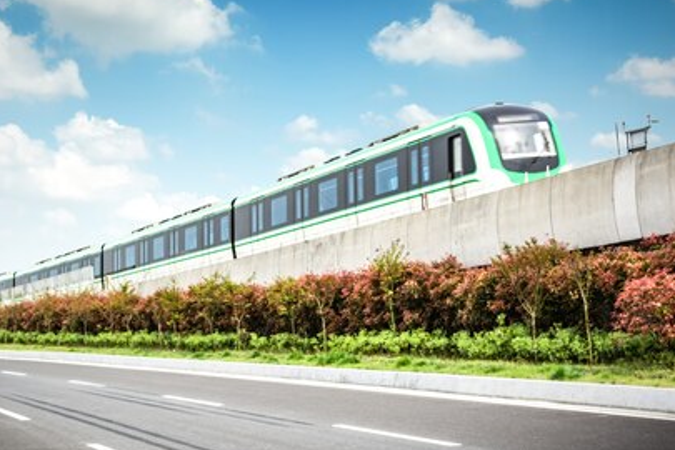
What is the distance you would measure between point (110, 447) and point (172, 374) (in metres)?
12.6

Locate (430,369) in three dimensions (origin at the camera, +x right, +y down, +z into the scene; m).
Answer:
(1.89, 2.94, 16.43)

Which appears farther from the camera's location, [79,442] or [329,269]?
[329,269]

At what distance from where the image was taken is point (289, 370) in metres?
19.0

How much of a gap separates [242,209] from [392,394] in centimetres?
1848

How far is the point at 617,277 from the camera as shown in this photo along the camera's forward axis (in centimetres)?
1518

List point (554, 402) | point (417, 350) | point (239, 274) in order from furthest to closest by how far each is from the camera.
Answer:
point (239, 274) → point (417, 350) → point (554, 402)

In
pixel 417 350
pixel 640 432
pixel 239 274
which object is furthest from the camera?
pixel 239 274

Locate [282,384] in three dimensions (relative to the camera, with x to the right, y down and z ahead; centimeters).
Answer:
(-122, 352, 1753)

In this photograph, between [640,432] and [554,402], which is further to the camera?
[554,402]

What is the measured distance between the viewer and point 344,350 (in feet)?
70.4

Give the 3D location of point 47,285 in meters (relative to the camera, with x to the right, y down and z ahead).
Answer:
(-19.67, 4.12, 52.65)

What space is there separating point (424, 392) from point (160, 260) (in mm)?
26215

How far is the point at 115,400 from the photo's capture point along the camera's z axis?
14.3 metres

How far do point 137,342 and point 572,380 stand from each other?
78.5 ft

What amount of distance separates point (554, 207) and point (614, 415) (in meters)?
7.47

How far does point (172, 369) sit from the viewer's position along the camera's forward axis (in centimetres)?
2355

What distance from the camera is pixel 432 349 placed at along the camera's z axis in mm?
18826

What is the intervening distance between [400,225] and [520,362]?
639cm

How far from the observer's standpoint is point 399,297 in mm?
20412

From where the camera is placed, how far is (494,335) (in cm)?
1712

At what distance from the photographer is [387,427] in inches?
402

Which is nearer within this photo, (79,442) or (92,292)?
(79,442)
